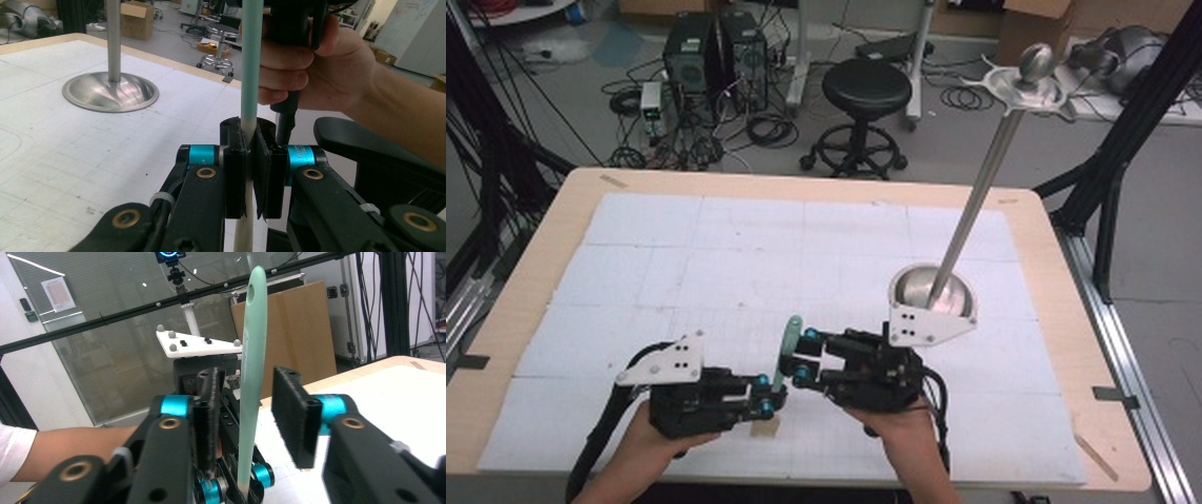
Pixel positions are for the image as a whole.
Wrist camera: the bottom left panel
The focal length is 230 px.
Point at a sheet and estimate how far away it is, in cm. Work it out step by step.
Position in the image: (57, 294)
Opposite edges: (48, 298), (67, 290)
Apparent span = sqrt((67 - 48)^2 + (298 - 290)^2) = 21 px
True span: about 20.2 cm
Distance = focal length * true span / apparent span = 230 * 20.2 / 21 = 221.2 cm
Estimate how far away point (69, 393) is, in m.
2.419
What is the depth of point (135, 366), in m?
2.473
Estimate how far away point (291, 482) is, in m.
0.318
